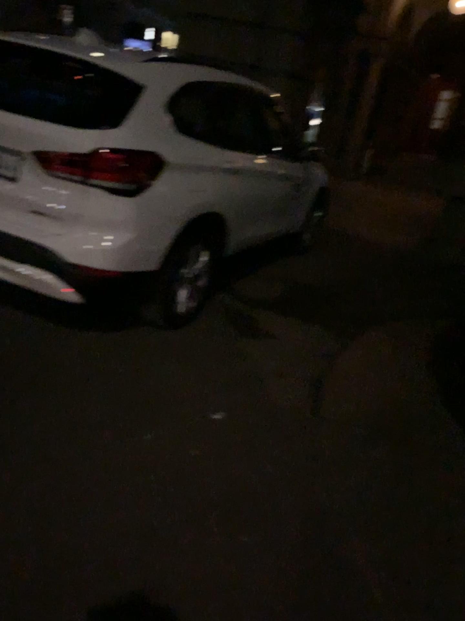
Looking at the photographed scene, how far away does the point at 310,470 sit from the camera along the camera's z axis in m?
2.18

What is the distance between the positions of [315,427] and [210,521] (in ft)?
2.78

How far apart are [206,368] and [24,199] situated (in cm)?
126

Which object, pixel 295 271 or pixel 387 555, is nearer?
pixel 387 555

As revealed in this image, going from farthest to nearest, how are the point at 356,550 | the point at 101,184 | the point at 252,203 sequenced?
the point at 252,203 → the point at 101,184 → the point at 356,550

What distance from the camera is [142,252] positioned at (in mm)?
2574

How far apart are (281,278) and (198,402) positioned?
2153 millimetres

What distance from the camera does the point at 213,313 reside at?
353 centimetres

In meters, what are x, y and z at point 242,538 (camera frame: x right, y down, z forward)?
(0.04, 0.80, 1.77)

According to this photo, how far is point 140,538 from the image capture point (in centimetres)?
168

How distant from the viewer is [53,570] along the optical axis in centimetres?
152

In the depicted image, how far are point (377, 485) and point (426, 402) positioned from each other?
91 cm

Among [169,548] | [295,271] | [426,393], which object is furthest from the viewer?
[295,271]

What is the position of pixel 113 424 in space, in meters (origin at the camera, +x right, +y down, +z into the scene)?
(-0.50, 0.51, 2.19)

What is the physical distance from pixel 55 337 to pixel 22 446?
35.5 inches

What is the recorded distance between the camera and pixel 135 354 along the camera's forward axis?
2.79 m

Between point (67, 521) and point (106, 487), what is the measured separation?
197 millimetres

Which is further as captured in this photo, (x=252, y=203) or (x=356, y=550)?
(x=252, y=203)

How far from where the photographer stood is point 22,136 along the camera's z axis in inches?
98.3

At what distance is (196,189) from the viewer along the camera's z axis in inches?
110

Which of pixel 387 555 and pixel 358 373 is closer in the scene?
pixel 387 555

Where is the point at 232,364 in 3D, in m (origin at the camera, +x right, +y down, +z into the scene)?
(0.00, 0.34, 2.92)

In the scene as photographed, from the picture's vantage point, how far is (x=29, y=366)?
245 centimetres
